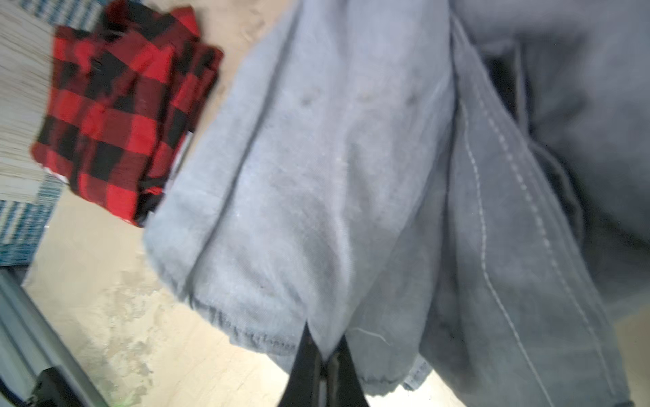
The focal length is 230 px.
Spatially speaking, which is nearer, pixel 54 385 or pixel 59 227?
pixel 54 385

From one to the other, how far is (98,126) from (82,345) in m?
0.227

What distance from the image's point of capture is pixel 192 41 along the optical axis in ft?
0.807

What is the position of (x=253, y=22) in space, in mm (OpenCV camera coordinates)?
(-68, -167, 229)

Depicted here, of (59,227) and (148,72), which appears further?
(59,227)

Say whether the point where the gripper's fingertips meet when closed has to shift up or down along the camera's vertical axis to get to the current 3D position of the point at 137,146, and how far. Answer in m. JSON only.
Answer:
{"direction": "up", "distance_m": 0.102}

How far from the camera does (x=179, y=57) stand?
0.779 feet

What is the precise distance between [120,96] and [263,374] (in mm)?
279

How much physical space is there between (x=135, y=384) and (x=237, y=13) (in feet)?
1.202

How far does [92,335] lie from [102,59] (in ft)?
0.912

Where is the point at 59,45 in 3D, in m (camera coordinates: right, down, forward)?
(-0.311, -0.173, 0.271)

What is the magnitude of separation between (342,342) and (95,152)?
291 millimetres

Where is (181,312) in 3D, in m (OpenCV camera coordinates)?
(-0.134, 0.100, 0.218)

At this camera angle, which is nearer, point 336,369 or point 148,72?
point 336,369

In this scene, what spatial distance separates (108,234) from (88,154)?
0.287 feet

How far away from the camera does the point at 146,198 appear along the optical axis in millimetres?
248

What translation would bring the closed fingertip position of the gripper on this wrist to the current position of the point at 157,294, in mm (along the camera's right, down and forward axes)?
(-165, 38, 136)

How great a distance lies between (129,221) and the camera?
0.810 feet

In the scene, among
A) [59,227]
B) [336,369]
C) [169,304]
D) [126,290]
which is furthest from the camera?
[59,227]

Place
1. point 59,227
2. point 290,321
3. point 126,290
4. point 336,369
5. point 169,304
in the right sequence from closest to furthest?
point 336,369 → point 290,321 → point 169,304 → point 126,290 → point 59,227

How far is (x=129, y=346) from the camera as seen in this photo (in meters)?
0.234

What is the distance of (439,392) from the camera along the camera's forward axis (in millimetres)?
149

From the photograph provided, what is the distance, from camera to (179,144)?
0.803 ft

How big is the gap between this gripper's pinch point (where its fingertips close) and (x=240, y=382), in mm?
149

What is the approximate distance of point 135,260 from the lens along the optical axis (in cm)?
24.5

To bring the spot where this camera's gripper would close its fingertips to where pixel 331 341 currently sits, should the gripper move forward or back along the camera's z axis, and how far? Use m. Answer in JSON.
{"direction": "back", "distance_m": 0.017}

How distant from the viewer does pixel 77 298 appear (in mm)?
268
